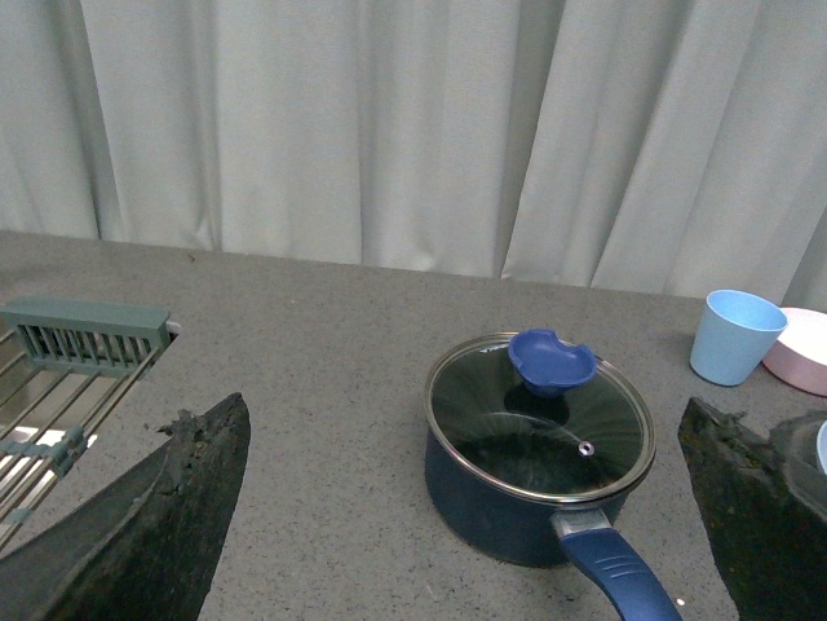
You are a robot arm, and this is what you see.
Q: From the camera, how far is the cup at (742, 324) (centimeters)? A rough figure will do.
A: 56 centimeters
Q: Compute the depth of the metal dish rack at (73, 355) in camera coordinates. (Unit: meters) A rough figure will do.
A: 0.63 meters
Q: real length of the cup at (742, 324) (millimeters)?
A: 104 millimeters
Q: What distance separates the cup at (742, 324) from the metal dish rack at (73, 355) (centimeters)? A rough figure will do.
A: 78 centimeters
